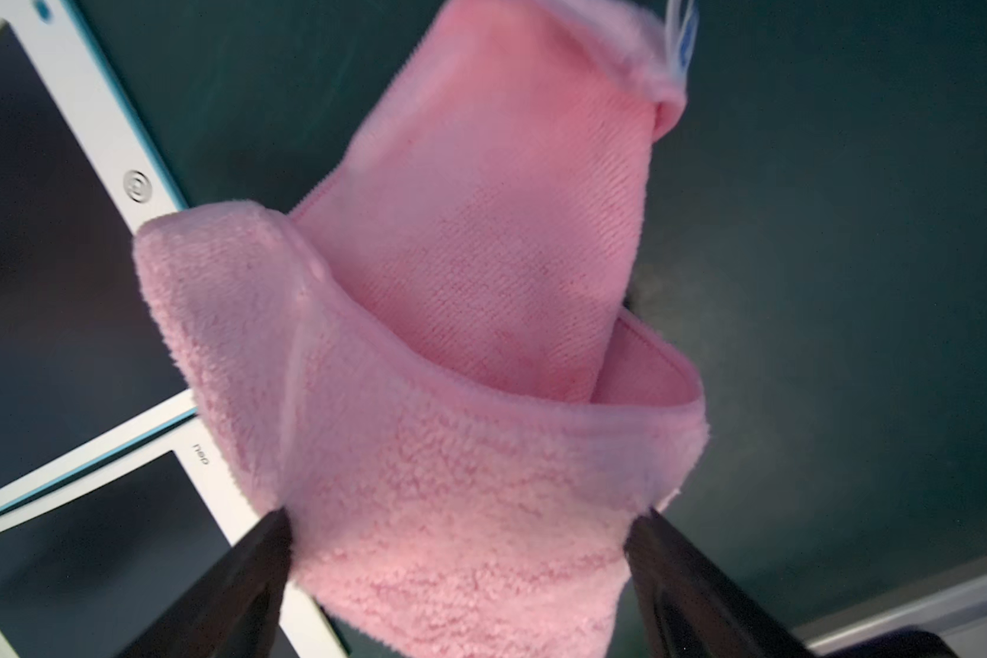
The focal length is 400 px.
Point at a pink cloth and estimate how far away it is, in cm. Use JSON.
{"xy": [436, 389], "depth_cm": 8.9}
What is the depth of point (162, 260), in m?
0.106
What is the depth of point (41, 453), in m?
0.212
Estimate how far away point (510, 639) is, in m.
0.099
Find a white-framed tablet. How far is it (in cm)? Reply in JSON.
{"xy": [61, 577], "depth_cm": 23.4}
